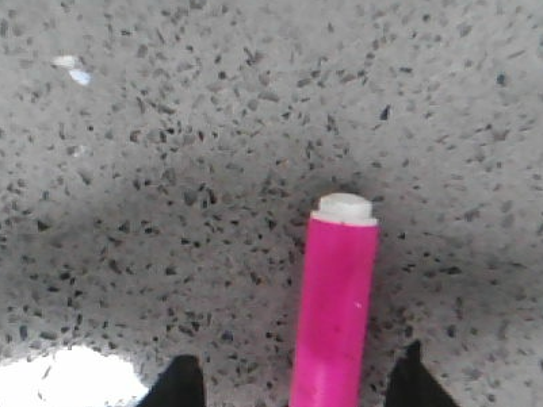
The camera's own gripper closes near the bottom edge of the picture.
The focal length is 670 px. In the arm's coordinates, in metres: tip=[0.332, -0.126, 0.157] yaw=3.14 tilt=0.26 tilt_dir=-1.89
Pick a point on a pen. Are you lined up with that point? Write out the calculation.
Pen: pixel (331, 377)
Going straight down, the gripper lands at: (278, 330)
Error right in the picture ≈ 0.011 m
Error up in the picture ≈ -0.007 m
Picture right, in the arm's axes = (cos(yaw), sin(yaw)) = (cos(3.14), sin(3.14)) = (-1.000, 0.002)
Picture up, in the arm's axes = (-sin(yaw), cos(yaw)) = (-0.002, -1.000)
Move = error right × picture right + error up × picture up = 0.011 × (-1.000, 0.002) + (-0.007) × (-0.002, -1.000) = (-0.011, 0.007) m
Target = tip + move = (0.332, -0.126) + (-0.011, 0.007) = (0.321, -0.119) m
Length of the move = √((-0.011)² + 0.007²) = 0.013 m
Lined up (within 0.02 m)? 0.013 < 0.02, so yes
